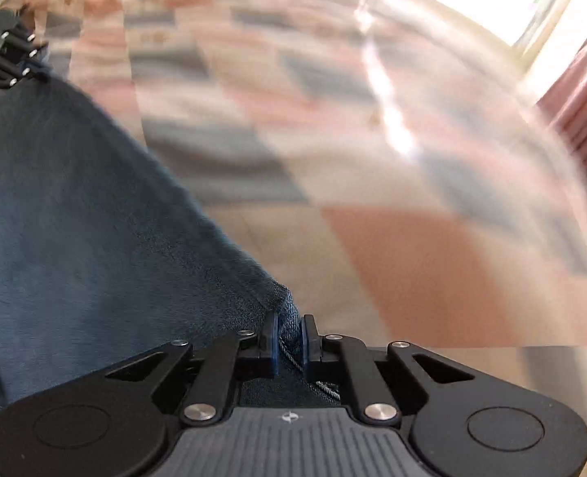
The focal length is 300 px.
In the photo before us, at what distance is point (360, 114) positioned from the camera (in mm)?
442

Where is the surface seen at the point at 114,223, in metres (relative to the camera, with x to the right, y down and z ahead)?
(-0.146, -0.014, 0.220)

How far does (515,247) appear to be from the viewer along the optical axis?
0.32 metres

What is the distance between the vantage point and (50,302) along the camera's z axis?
0.615 ft

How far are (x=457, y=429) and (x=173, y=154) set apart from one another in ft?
1.18

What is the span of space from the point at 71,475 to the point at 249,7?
0.90 m

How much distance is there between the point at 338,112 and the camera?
437 mm

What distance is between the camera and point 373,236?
28.4 cm

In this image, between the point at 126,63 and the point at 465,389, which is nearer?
the point at 465,389

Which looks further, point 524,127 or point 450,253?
point 524,127

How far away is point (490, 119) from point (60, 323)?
0.82 metres

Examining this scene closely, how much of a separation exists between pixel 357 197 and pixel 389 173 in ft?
0.23

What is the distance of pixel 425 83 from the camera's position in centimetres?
57.8

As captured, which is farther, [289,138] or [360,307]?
[289,138]

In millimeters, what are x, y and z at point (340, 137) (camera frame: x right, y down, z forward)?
(62, -132, 383)

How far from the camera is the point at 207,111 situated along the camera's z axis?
0.39 meters

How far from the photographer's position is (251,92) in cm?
43.0

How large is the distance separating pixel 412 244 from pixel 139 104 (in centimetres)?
40.4

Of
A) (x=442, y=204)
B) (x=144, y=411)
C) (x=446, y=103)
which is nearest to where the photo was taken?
(x=144, y=411)

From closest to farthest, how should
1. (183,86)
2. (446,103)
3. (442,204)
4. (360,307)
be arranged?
(360,307) < (442,204) < (183,86) < (446,103)

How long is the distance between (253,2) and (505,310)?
2.965 ft

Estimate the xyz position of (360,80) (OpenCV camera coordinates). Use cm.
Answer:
(12.6, -29.9, 51.7)

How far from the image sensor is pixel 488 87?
0.69 m
